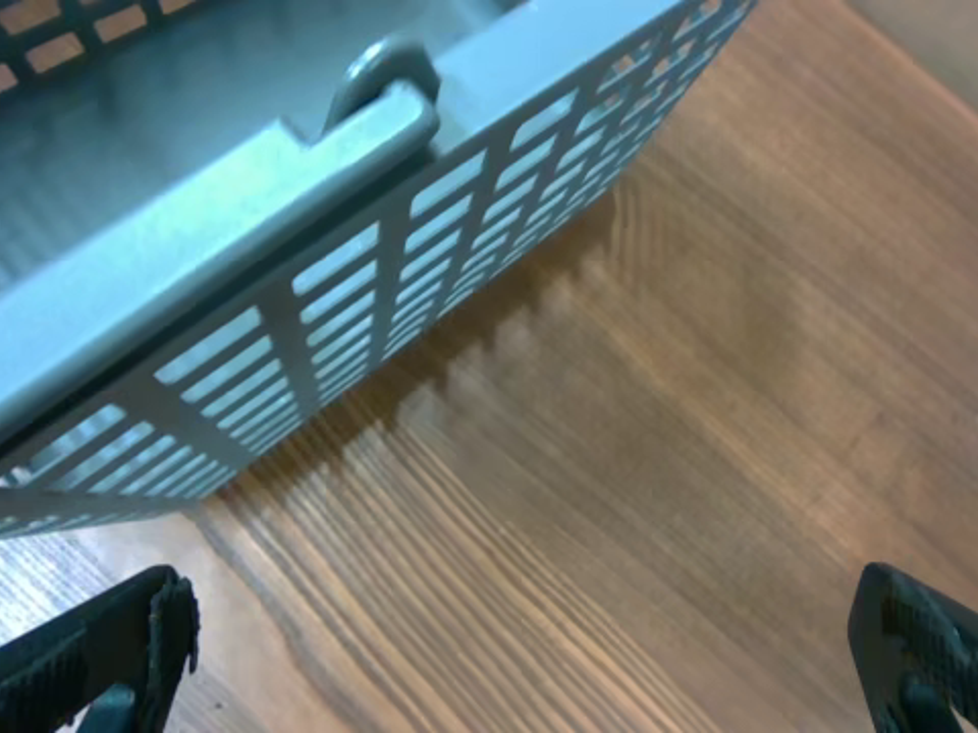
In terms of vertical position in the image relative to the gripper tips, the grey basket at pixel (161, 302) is further up.
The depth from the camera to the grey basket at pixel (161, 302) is 8.4 cm.
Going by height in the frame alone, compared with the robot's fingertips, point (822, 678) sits lower.
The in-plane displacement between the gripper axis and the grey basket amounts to 4.5 cm left and 4.3 cm up.
